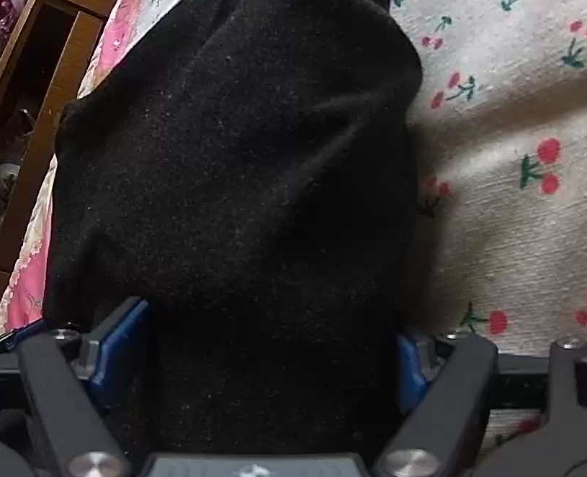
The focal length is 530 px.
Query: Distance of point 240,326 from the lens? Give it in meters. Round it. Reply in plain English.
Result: Seen from the camera, point 240,326 lies at a depth of 0.12 meters.
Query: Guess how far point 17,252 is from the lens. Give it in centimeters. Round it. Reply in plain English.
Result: Seen from the camera, point 17,252 lies at a depth of 105 centimeters.
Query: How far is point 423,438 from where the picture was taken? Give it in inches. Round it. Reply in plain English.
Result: The camera sees point 423,438 at a depth of 3 inches.
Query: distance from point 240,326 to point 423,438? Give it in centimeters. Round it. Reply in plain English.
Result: In the real scene, point 240,326 and point 423,438 are separated by 6 centimeters, point to point.
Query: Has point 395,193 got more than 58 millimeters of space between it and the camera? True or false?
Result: true
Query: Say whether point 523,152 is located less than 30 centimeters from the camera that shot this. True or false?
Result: true
